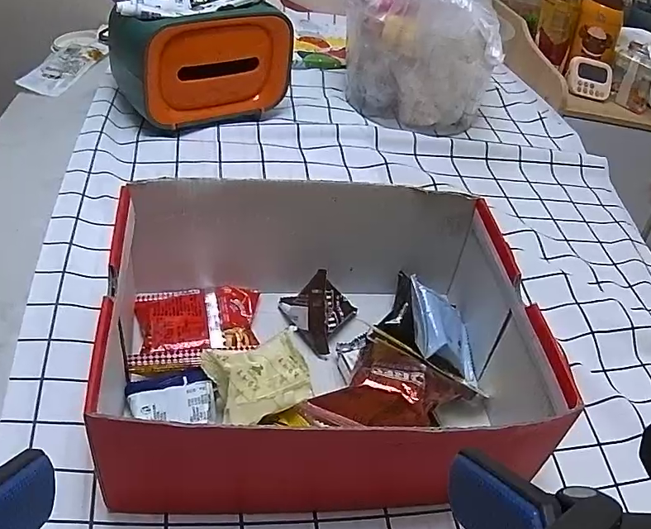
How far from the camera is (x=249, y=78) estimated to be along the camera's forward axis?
699 millimetres

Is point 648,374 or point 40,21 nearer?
point 648,374

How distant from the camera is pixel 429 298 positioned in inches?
17.30

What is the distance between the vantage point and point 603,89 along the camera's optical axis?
91.8 cm

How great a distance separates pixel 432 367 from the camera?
410mm

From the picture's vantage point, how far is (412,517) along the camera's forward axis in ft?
1.231

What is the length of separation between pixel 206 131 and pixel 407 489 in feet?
1.612

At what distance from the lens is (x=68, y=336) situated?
0.443 meters

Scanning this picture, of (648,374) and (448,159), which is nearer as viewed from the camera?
(648,374)

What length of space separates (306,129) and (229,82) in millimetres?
107

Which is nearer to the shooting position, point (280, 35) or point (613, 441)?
point (613, 441)

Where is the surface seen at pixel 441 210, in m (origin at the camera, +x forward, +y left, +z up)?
(0.483, -0.092, 0.043)

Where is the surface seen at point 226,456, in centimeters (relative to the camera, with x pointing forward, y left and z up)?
(30.5, 5.0, -9.9)

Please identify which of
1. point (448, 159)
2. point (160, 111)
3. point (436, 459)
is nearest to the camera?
point (436, 459)

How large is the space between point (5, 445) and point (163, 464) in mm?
142

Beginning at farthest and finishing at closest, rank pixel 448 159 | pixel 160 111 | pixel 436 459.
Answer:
pixel 448 159
pixel 160 111
pixel 436 459

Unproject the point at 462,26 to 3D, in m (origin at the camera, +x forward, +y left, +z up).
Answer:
(0.637, -0.155, 0.262)

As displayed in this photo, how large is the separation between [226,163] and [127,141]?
118 millimetres

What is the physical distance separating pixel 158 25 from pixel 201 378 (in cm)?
39.3

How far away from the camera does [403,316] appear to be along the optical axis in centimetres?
46.5

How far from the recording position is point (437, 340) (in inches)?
16.76

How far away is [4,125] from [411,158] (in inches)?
19.79

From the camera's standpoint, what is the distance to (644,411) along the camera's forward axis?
1.551ft
